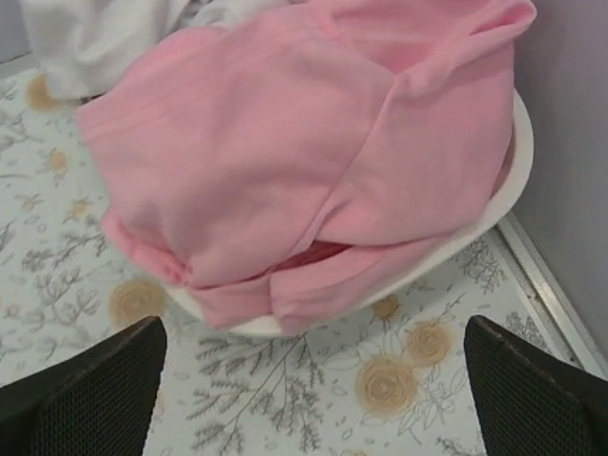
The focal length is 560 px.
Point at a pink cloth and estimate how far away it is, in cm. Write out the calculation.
Location: (328, 136)
Endpoints: (252, 19), (415, 263)
Size in the image = √((415 - 252)² + (263 - 19)²) = 293 px
Physical size ≈ 14.1 cm
Distance from the camera = focal length × physical size / size in the image = 560 × 14.1 / 293 = 26.9 cm
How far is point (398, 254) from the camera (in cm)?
28.3
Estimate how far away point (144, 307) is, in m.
0.392
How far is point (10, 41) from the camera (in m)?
0.466
